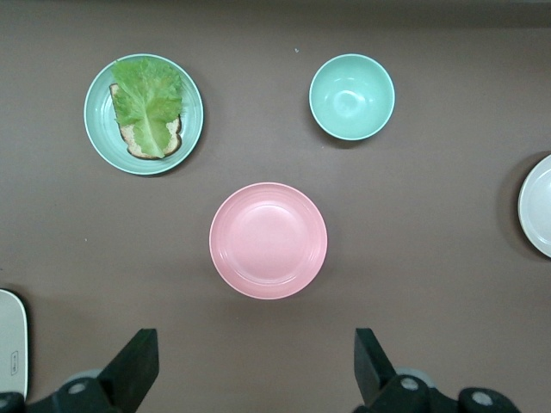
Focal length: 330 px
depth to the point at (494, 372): 23.3 in.
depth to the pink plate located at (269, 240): 22.9 in.
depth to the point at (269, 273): 22.8 in.
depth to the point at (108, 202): 22.9 in.
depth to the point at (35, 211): 22.9 in.
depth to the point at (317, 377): 23.4 in.
